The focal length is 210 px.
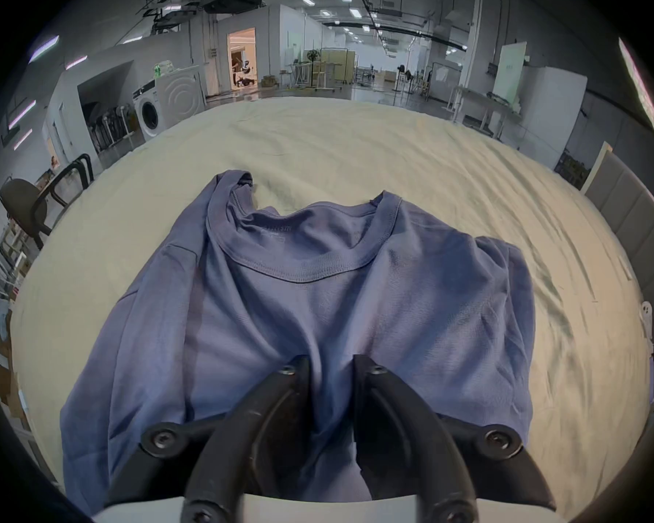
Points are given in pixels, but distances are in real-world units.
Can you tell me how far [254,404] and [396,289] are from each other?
123 millimetres

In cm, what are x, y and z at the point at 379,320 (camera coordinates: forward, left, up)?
(13.9, -3.7, -4.1)

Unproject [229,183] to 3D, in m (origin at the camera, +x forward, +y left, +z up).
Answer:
(0.215, 0.114, 0.091)

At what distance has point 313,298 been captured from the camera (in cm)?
14.8

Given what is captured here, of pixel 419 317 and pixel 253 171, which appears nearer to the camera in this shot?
pixel 419 317

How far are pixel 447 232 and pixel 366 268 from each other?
95 millimetres

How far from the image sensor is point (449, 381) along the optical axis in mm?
110

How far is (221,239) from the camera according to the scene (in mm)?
168

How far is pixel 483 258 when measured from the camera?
0.160m

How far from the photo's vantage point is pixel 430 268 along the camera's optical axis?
0.161m

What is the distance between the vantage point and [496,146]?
0.465 metres

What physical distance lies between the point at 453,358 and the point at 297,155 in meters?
0.280

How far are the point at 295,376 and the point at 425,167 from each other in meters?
0.291

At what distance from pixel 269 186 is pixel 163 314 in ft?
0.506

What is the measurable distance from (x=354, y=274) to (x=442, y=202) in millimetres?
134

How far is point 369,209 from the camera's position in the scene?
19.7 cm

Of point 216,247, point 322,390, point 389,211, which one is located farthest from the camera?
point 389,211

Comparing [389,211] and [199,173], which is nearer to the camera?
[389,211]

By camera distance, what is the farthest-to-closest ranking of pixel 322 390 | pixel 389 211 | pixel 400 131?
pixel 400 131 → pixel 389 211 → pixel 322 390

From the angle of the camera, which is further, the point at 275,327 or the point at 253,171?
the point at 253,171

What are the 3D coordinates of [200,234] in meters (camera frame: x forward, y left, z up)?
(0.173, 0.119, 0.027)

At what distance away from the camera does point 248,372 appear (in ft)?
0.398

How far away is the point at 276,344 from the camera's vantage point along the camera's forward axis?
0.434 feet
